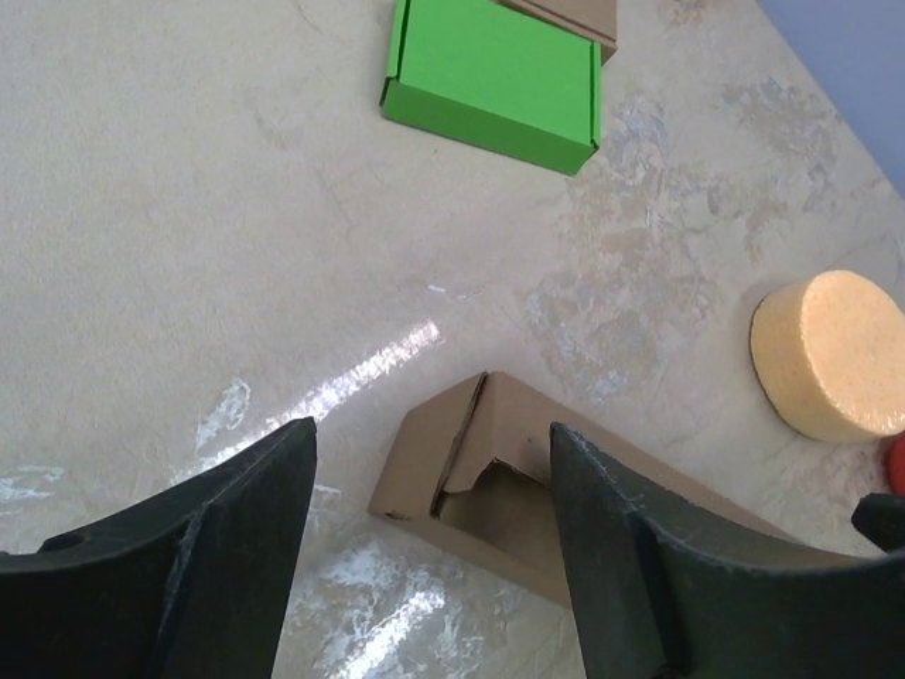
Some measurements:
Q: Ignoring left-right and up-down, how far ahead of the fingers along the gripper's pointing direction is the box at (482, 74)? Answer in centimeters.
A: about 23.5 cm
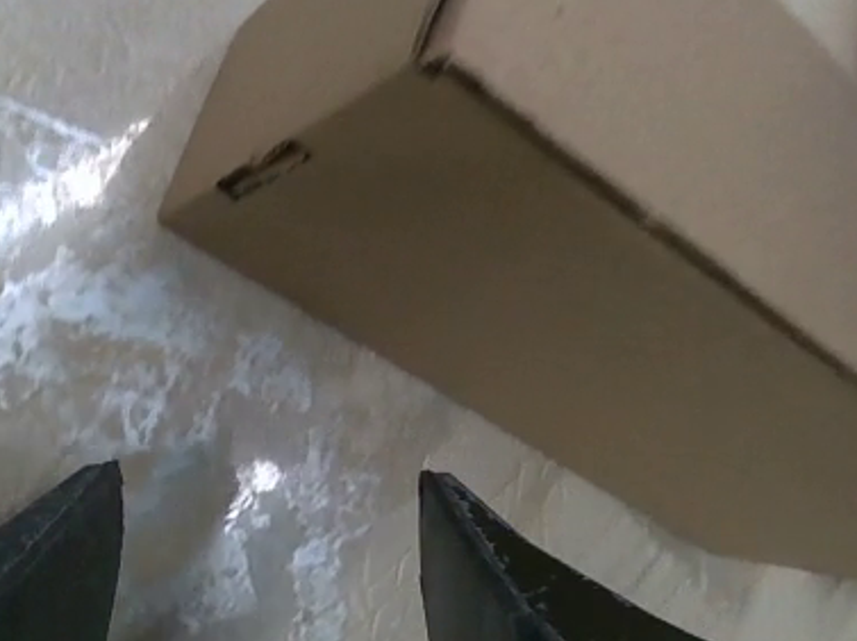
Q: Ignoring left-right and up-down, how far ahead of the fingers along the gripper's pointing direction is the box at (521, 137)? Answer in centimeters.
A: about 0.6 cm
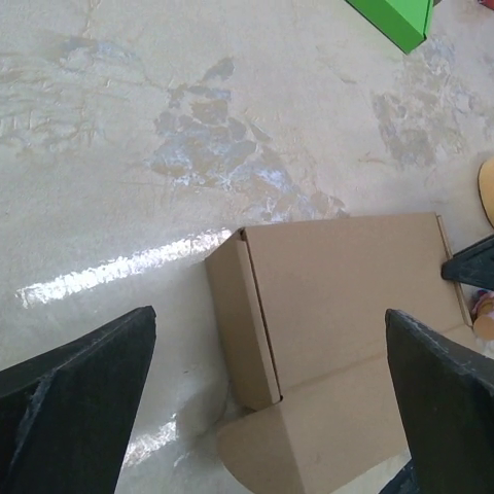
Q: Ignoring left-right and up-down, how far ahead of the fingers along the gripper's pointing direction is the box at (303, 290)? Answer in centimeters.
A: about 5.1 cm
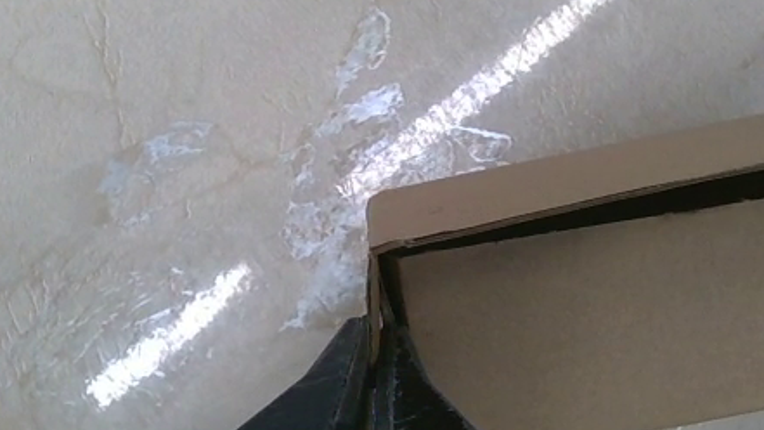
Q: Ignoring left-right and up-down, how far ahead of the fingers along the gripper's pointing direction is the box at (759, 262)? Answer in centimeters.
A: about 1.1 cm
